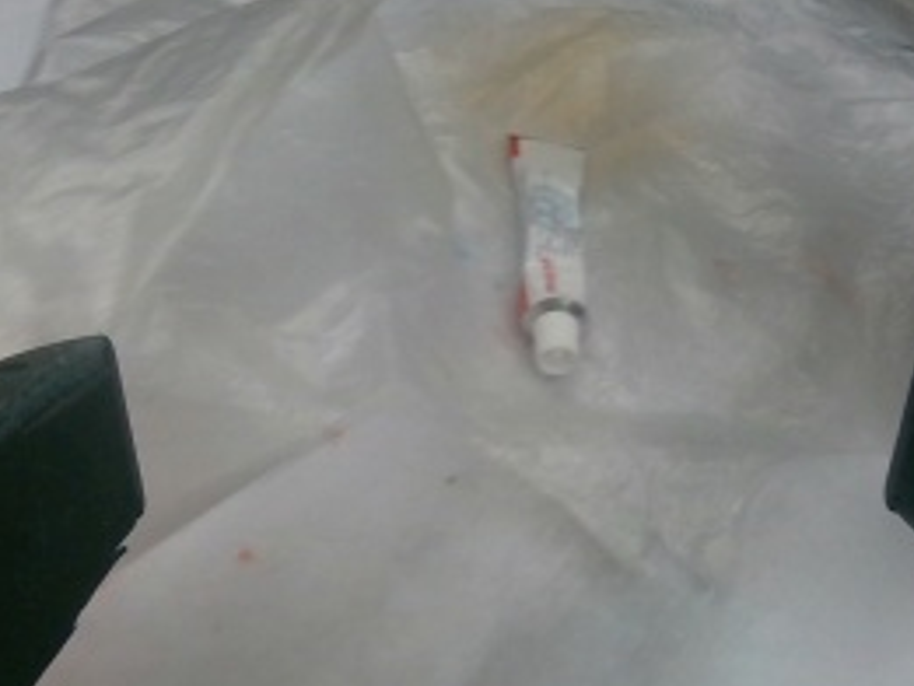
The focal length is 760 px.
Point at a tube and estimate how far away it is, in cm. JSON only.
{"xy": [548, 253], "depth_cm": 26.4}
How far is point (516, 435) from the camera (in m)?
0.232
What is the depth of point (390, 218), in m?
0.269
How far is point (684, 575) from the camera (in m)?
0.213
